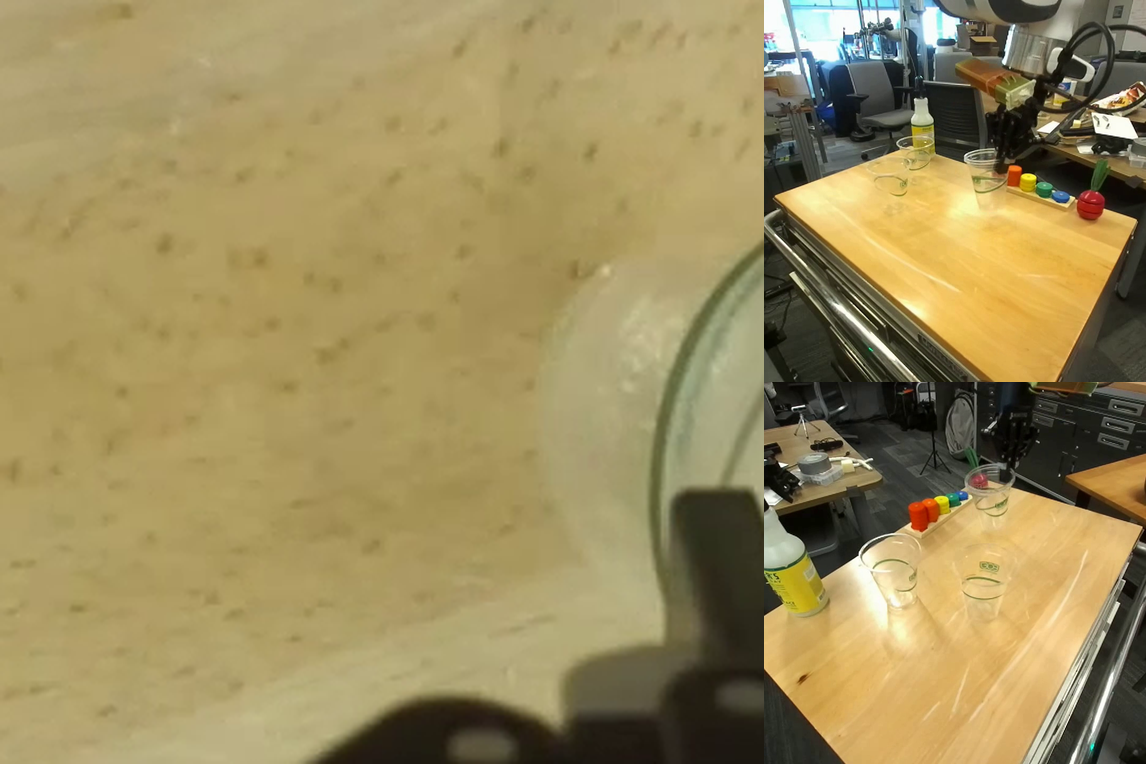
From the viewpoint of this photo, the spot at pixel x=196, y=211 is 10.5 in away.
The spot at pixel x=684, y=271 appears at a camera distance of 10.9 in.
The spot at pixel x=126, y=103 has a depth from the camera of 10.4 in.
